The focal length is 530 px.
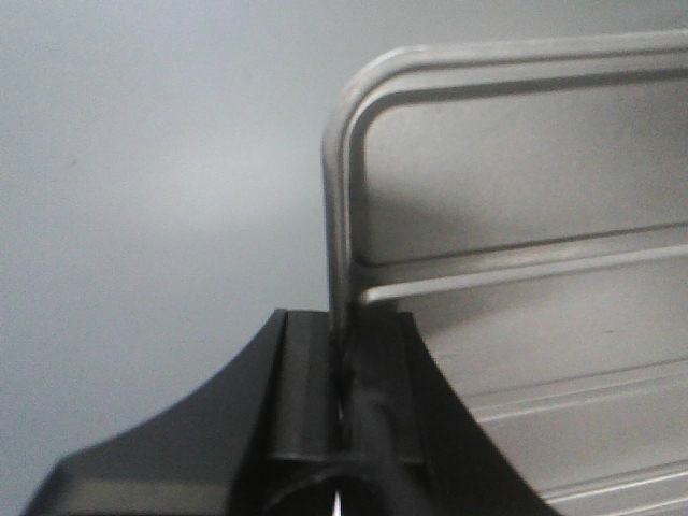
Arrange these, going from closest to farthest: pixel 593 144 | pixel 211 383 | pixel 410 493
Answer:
1. pixel 410 493
2. pixel 211 383
3. pixel 593 144

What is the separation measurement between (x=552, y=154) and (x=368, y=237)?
4.9 centimetres

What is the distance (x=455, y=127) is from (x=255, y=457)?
8.1 cm

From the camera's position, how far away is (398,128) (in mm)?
116

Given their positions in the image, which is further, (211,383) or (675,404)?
(675,404)

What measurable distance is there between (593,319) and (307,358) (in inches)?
3.55

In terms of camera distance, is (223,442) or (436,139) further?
(436,139)

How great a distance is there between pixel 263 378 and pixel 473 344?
75 mm

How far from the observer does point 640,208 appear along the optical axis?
13.5 centimetres

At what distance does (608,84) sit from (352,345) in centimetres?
8.4

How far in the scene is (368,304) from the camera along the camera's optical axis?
0.115 metres

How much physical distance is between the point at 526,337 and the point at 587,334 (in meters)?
0.019

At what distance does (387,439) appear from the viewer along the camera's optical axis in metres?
0.076

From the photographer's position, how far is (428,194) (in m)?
0.122

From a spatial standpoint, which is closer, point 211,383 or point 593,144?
point 211,383

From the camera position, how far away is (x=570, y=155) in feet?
0.418

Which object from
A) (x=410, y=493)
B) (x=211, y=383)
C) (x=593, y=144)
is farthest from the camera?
(x=593, y=144)

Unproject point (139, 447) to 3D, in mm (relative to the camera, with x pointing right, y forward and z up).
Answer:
(-24, 67, -27)

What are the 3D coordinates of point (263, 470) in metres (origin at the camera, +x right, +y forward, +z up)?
(-0.010, 0.076, -0.034)

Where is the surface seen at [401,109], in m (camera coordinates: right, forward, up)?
(0.015, 0.114, 0.027)

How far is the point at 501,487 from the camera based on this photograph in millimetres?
67

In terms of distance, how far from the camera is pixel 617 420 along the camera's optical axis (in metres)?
0.165

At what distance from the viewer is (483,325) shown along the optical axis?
144 mm
